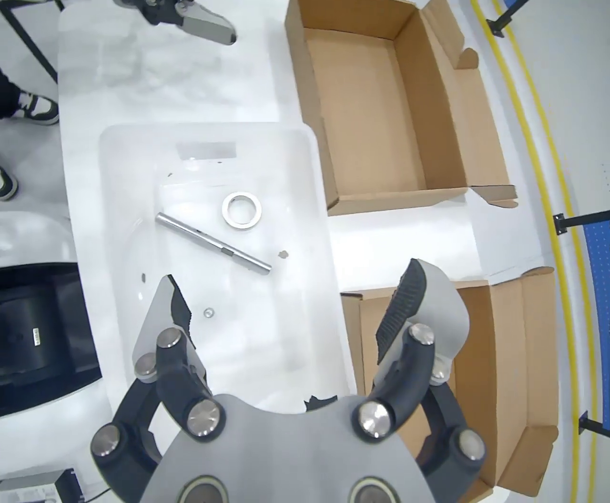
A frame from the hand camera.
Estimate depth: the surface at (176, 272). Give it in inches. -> 11.3 inches or so.
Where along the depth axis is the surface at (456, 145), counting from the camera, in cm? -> Around 32.4 centimetres.
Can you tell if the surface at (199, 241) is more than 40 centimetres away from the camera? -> No.
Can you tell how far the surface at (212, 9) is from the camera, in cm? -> Approximately 32.2 centimetres.
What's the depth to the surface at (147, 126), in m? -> 0.274 metres, roughly.
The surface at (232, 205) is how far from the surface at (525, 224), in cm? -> Around 192.0 centimetres.
